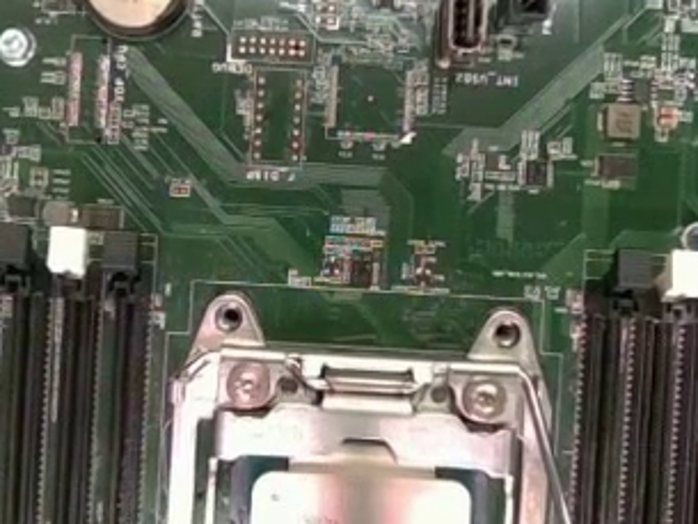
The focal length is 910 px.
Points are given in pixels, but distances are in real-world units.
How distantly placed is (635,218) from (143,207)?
100mm

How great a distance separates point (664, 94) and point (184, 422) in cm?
11.8

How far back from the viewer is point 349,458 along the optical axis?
7.02 inches

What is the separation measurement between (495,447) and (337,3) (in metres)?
0.09

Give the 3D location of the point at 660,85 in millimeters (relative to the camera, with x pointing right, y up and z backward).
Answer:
(63, 36, -187)

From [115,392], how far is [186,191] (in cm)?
4.2

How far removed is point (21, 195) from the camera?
17.9 cm

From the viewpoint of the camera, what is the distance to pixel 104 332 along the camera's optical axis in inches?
7.03

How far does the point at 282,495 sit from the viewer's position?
6.93 inches

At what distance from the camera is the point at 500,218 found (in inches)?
7.31

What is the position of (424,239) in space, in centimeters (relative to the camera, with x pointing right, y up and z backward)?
(1.5, 0.5, -18.5)

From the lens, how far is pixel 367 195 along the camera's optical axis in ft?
0.60

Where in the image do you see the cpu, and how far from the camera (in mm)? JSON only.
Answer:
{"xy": [365, 513], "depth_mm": 177}

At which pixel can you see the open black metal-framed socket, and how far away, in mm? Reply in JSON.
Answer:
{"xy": [353, 392], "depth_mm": 179}

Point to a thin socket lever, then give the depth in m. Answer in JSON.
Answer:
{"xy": [564, 518], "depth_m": 0.186}

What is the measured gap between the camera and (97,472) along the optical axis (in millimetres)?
180

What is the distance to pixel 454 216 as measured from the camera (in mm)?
185
